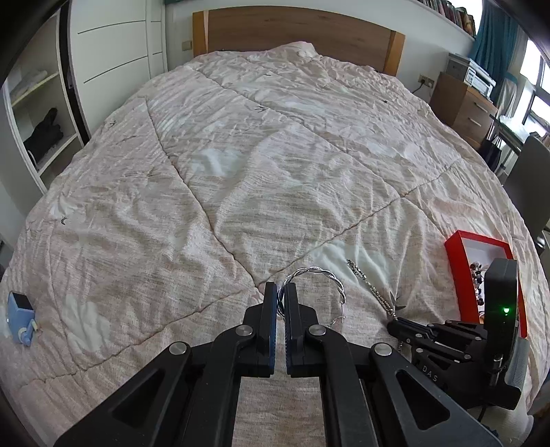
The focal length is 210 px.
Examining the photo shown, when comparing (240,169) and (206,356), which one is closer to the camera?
(206,356)

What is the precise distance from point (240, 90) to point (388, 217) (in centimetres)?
62.6

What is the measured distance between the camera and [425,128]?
0.621m

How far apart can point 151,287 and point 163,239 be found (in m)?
0.061

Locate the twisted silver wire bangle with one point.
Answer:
[317, 275]

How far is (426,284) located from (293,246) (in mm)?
184

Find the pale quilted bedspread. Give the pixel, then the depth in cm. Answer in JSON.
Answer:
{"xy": [144, 240], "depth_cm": 22.1}

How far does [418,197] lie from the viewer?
12.43 inches

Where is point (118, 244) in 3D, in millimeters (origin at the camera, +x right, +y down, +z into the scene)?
(-208, 13, 214)

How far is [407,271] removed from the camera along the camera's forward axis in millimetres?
232

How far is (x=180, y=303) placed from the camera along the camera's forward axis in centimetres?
18.6

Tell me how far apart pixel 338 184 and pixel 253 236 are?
0.525 ft

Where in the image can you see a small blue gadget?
(20, 317)

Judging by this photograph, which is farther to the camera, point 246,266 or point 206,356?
point 246,266

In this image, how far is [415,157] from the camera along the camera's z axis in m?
0.423

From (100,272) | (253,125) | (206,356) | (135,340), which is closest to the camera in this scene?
(206,356)

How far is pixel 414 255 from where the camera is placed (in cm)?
24.4

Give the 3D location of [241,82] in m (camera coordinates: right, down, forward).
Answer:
(-0.145, -0.584, 0.651)

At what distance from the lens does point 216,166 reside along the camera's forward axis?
32.2 centimetres

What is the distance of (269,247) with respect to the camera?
0.245 m
